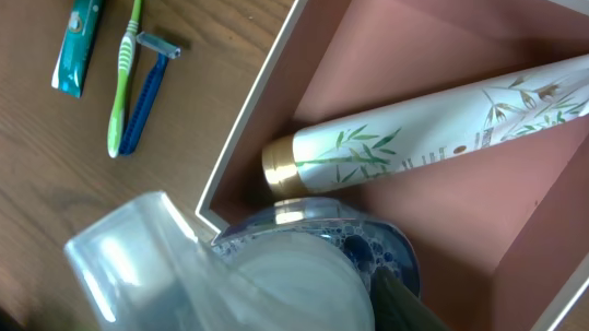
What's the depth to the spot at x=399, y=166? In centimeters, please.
22.4cm

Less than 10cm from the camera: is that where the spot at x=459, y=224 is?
no

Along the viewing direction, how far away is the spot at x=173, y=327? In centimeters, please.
6.6cm

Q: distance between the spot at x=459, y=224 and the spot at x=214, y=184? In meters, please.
0.177m

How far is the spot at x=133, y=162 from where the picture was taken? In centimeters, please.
33.7cm

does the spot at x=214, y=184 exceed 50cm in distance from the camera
no

